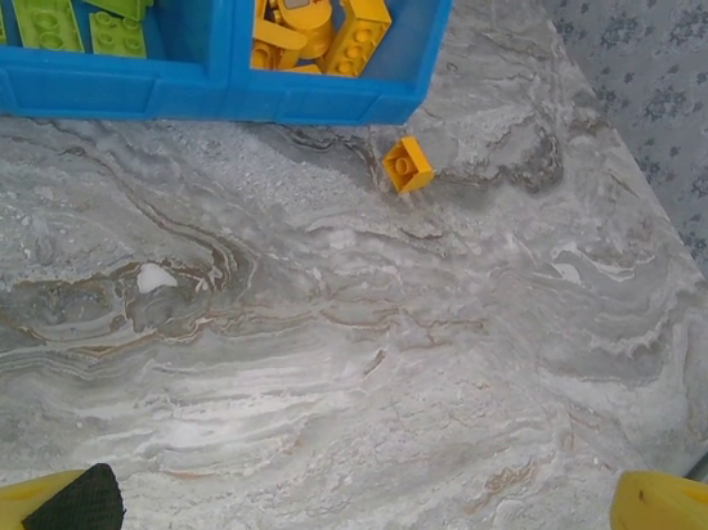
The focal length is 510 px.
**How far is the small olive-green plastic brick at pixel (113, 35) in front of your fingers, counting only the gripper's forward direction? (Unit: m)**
0.30 m

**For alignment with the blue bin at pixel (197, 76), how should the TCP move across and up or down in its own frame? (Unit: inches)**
Left 4 in, then up 3 in

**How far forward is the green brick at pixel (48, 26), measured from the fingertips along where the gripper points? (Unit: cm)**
28 cm

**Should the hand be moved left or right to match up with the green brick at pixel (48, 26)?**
Left

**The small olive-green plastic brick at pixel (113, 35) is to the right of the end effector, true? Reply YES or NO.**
NO

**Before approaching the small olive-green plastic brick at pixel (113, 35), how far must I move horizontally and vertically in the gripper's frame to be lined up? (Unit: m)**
Left 0.16 m, then up 0.09 m

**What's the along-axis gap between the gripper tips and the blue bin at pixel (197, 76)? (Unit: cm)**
25 cm

